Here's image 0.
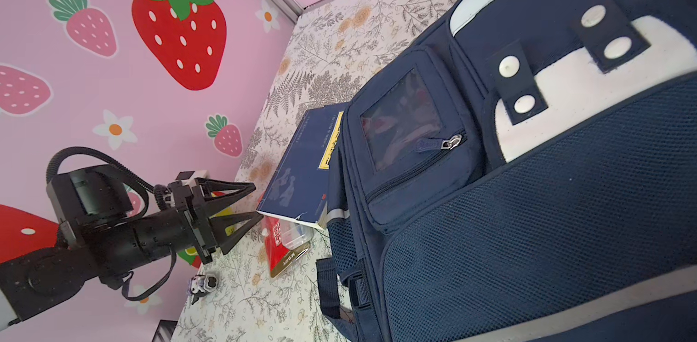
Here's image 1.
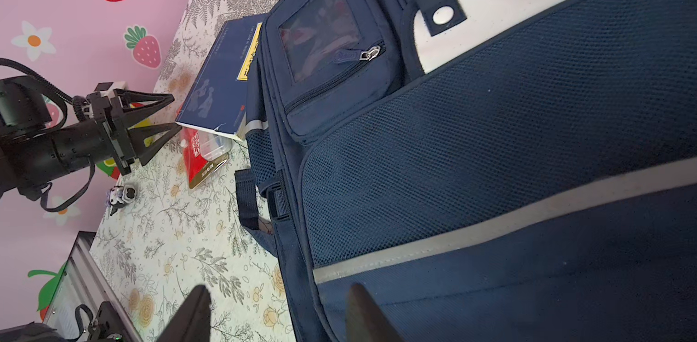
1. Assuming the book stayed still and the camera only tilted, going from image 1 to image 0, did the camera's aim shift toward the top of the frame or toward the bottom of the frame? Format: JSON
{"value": "toward the top of the frame"}
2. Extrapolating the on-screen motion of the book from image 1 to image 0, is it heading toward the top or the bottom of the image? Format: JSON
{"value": "the bottom"}
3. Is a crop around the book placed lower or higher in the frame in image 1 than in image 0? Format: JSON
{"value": "higher"}
